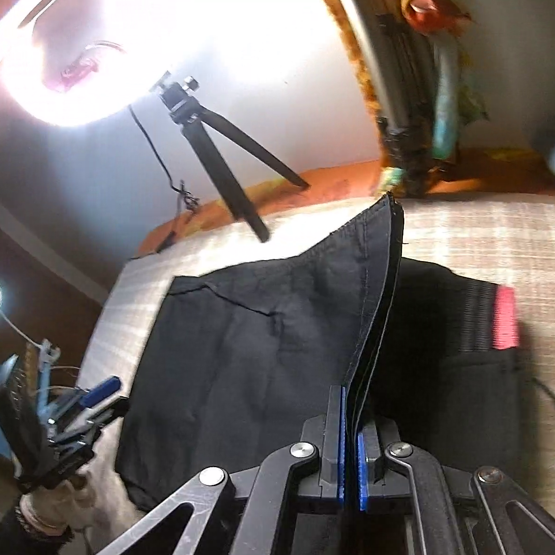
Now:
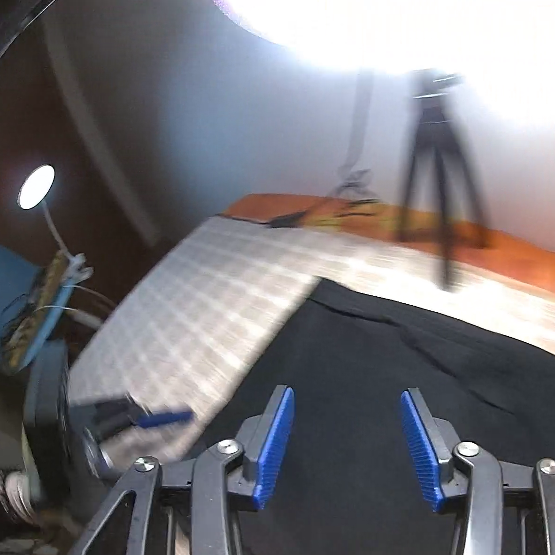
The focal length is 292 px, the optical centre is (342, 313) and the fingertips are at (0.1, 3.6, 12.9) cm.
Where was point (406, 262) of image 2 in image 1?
[236, 234]
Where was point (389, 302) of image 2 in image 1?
[214, 271]
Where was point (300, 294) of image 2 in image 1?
[162, 296]
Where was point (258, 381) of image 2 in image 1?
[144, 367]
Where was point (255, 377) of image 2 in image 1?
[142, 365]
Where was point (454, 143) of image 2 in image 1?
[214, 128]
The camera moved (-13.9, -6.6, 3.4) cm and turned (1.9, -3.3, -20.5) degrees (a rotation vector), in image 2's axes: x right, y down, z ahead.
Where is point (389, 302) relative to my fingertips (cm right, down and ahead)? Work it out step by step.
Match in image 1: (214, 271)
Lens distortion: small
With the camera's turn undone = (214, 271) rotated by (-1.9, 3.3, 20.5) degrees = (254, 243)
Shift in x = 254 - 389 = -135 px
Pixels from centre = 254 - 342 = -88 px
Depth = (focal length * move right - pixels from centre * move ahead) / shift = (292 * (-13.9) - (-88) * 3.4) / (-135) = (-4058.8 - (-299.2)) / (-135) = -3759.6 / (-135) = 27.8 cm
Right of the camera = (x - centre x) * depth / focal length = (389 - 342) * 27.8 / 292 = 4.5 cm
Down from the camera = (y - centre y) * depth / focal length = (302 - 313) * 27.8 / 292 = -1.0 cm
Offset = (right, down, depth) - fingertips = (4.5, -1.0, 27.8) - (0.1, 3.6, 12.9) = (4.4, -4.6, 14.9) cm
Between the fingers? no
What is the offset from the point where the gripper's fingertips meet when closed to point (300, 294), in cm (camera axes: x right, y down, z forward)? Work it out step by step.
Match in image 1: (162, 296)
Lens distortion: too large to triangulate
Estimated depth ≈ 33.1 cm
Right of the camera = (x - centre x) * depth / focal length = (300 - 342) * 33.1 / 292 = -4.8 cm
Down from the camera = (y - centre y) * depth / focal length = (294 - 313) * 33.1 / 292 = -2.2 cm
Offset = (right, down, depth) - fingertips = (-4.8, -2.2, 33.1) - (0.1, 3.6, 12.9) = (-4.9, -5.8, 20.2) cm
Between the fingers? no
